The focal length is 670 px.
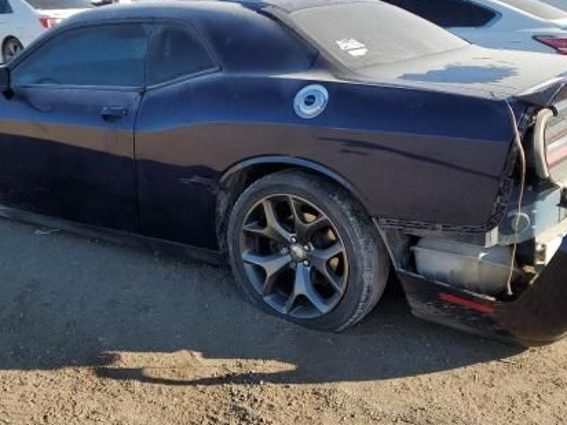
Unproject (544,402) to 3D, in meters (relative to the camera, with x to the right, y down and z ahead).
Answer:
(1.00, 0.73, 2.67)

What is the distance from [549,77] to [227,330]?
72.3 inches

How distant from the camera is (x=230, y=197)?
131 inches

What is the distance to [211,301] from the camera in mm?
3489

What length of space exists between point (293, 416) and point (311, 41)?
1.68 metres

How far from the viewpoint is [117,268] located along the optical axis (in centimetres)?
388

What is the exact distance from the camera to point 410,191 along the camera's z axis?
2.69 m

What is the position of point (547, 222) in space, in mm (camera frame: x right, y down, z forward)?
(1040, 36, 2701)

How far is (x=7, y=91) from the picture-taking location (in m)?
4.11

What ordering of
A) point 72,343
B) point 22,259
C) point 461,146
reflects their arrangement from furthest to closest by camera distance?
point 22,259 → point 72,343 → point 461,146

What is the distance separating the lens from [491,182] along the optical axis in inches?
99.2

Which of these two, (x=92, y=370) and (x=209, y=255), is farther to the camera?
(x=209, y=255)

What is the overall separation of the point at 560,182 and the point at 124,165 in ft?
7.02

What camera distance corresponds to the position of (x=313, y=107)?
2.91 m

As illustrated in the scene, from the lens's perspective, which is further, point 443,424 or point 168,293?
point 168,293

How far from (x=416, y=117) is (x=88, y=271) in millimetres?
2150

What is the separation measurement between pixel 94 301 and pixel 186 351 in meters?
0.72

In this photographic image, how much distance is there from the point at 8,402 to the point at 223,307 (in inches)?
43.4

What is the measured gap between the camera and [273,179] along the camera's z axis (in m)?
3.08

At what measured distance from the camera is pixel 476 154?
99.3 inches

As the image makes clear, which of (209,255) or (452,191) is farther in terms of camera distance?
(209,255)

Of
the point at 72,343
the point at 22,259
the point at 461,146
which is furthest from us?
the point at 22,259

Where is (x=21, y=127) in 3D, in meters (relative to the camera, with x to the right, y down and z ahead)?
(-1.59, -0.52, 4.02)
